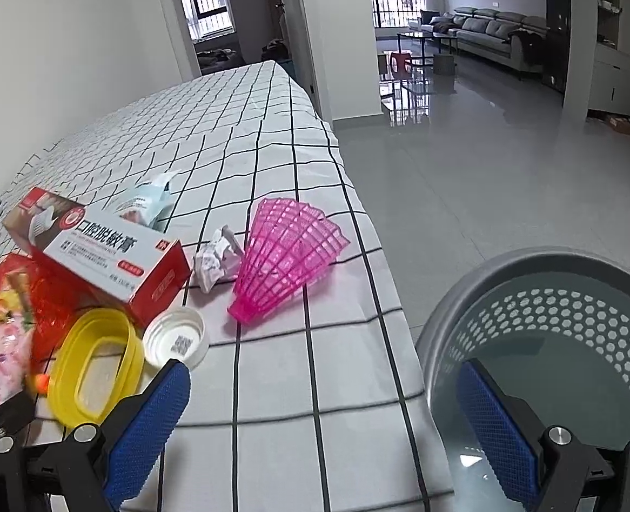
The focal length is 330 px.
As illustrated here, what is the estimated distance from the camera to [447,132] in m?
2.051

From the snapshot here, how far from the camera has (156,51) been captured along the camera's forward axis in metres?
1.659

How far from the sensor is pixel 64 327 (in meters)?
0.185

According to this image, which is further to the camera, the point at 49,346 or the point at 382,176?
the point at 382,176

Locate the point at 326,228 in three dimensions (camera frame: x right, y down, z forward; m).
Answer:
(0.006, -0.014, 0.174)

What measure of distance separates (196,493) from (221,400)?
4.9cm

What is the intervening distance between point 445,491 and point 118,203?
0.306 m

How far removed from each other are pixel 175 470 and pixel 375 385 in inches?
4.07

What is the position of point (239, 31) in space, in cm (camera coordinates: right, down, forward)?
(-128.3, -379.0, 456.6)

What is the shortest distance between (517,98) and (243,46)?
4295 millimetres

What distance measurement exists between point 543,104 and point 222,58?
371.9cm

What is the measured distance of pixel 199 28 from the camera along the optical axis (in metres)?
4.674

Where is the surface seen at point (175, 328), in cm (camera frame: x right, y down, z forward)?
(-8.4, 4.3, 18.5)

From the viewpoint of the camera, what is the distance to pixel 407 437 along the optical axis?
12.2cm

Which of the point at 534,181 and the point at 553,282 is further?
the point at 534,181

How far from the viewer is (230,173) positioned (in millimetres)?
319

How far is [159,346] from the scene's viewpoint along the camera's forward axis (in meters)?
0.175

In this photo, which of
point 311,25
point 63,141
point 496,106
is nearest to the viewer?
point 63,141

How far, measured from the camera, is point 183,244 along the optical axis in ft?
0.810

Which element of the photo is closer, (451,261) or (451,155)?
(451,261)

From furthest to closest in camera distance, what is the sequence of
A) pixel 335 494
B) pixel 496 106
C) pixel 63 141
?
pixel 496 106, pixel 63 141, pixel 335 494

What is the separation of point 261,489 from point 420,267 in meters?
1.166

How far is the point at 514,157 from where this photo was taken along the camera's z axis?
1.740 metres
